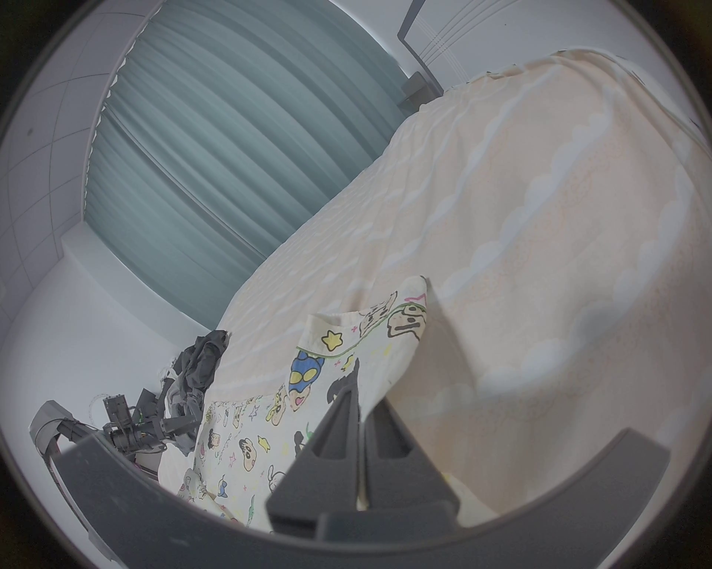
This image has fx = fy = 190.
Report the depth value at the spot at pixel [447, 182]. About 0.174 m
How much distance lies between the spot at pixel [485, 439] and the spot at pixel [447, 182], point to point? About 0.214 m
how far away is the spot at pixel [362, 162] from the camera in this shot About 1.173 m
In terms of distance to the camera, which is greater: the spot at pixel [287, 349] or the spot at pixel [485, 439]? The spot at pixel [287, 349]
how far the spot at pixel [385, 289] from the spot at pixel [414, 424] About 0.126 m
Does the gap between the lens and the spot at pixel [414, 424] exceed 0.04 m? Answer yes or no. Yes
